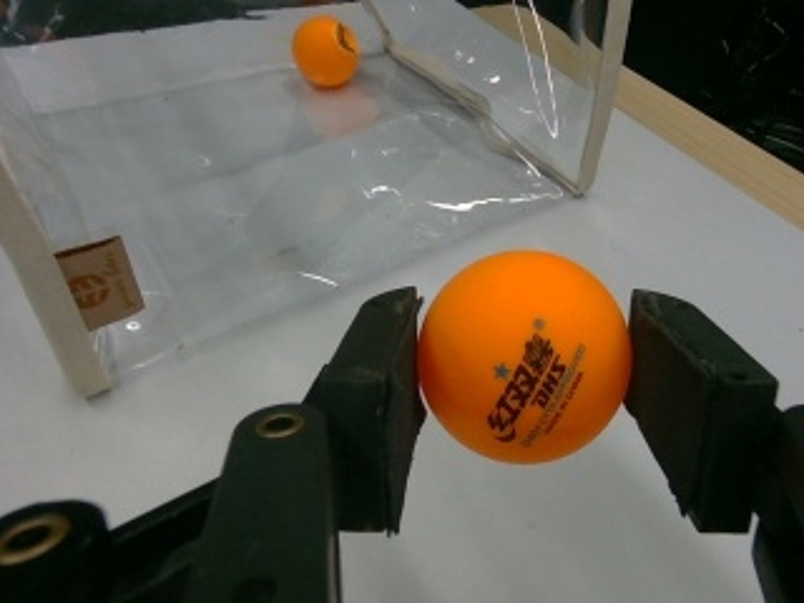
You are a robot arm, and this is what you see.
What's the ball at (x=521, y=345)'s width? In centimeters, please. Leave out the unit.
3.6
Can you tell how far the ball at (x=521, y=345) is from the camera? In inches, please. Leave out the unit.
3.3
